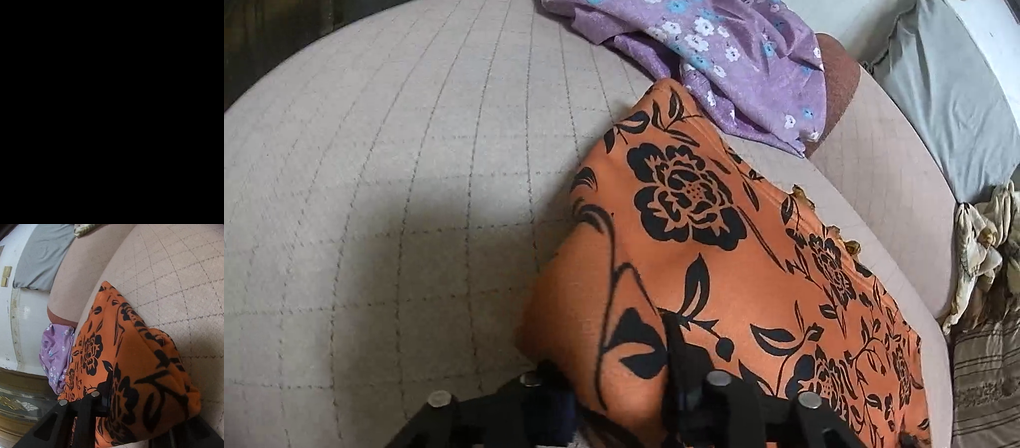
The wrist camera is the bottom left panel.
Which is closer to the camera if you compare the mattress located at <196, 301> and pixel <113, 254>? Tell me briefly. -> The mattress located at <196, 301>, it seems.
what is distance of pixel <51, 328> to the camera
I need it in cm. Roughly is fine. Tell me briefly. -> Roughly 53 cm from the viewpoint.
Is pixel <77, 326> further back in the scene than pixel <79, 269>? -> Yes
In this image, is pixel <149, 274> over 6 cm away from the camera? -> Yes
